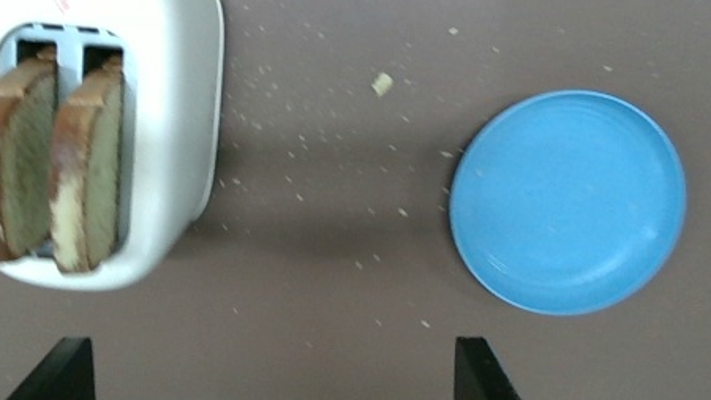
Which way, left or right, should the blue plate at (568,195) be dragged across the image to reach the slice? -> left
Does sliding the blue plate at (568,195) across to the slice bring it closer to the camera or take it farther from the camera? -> closer
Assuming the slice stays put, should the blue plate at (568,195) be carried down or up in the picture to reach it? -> up
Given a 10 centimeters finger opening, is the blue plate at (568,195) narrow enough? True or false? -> false
